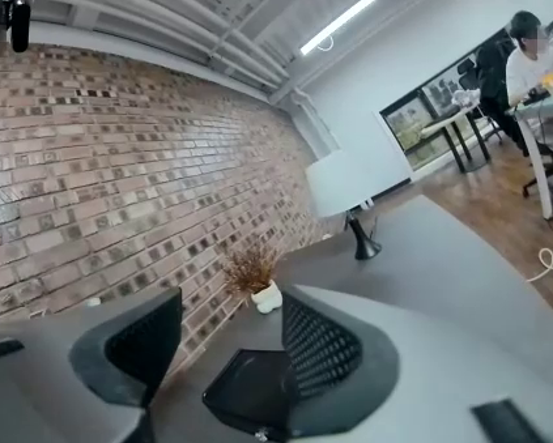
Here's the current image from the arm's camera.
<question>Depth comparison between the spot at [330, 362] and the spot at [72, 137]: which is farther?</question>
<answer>The spot at [72, 137].</answer>
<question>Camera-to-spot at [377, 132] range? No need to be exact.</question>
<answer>Roughly 3.0m.</answer>
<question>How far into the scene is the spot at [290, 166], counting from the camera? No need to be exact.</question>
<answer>Around 2.3m.</answer>
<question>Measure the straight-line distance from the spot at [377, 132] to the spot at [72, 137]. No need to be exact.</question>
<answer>Looks like 3.8m.</answer>
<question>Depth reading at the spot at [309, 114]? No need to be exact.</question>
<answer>The depth is 3.2m.</answer>
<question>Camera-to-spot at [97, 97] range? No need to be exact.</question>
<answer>0.6m.</answer>
